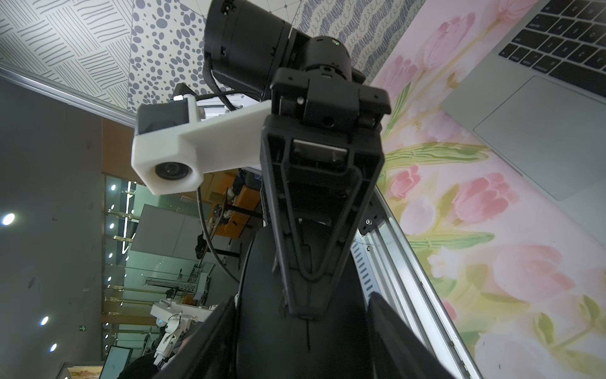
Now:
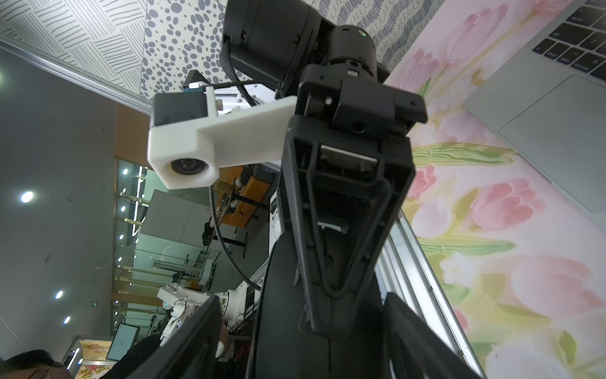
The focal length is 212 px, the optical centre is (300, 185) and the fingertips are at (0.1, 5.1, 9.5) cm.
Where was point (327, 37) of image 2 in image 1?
[303, 48]
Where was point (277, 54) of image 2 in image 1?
[255, 66]
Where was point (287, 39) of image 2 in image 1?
[264, 51]
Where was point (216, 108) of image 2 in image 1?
[197, 115]
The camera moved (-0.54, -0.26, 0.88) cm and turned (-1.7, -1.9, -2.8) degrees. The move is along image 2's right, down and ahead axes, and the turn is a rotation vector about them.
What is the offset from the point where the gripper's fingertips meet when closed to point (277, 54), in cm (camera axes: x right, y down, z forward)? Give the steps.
Same point in image 1: (255, 66)
Lens distortion: small
Corrected for the turn = (255, 66) rotated by (1.7, 1.9, 2.8) degrees = (268, 56)
Parallax in x = 268 - 277 = -9 px, too small to triangulate
Depth by eye ~ 16.1 cm
Right of the camera ~ -1.7 cm
Down from the camera ~ -9.2 cm
From the fingertips = (right, down, depth) - fingertips = (-1.7, -9.2, 16.1) - (0.1, 5.1, 9.5) = (-1.8, -14.3, 6.6) cm
Between the fingers? no
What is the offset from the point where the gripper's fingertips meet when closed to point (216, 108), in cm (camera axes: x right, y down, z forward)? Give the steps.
Same point in image 1: (197, 115)
Lens distortion: small
Corrected for the turn = (197, 115) rotated by (1.7, 1.9, 2.8) degrees = (208, 104)
Parallax in x = 208 - 216 = -8 px, too small to triangulate
Depth by eye ~ 12.4 cm
Right of the camera ~ -4.9 cm
Down from the camera ~ -4.2 cm
From the fingertips = (right, down, depth) - fingertips = (-4.9, -4.2, 12.4) - (0.1, 5.1, 9.5) = (-5.0, -9.3, 2.9) cm
Between the fingers? no
